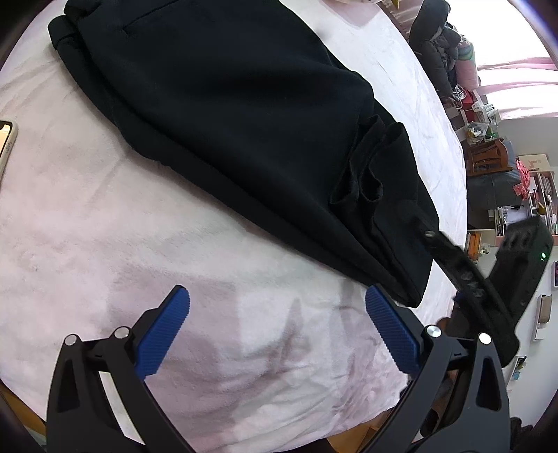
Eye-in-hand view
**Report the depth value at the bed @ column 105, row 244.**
9.6 cm.

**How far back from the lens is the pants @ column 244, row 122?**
13.6 cm.

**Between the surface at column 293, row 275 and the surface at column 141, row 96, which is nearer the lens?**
The surface at column 141, row 96.

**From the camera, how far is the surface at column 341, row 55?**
24.6 cm.

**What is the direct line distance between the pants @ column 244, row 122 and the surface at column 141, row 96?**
7.4 cm.

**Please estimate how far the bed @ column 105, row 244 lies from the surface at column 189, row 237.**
5.6 cm.

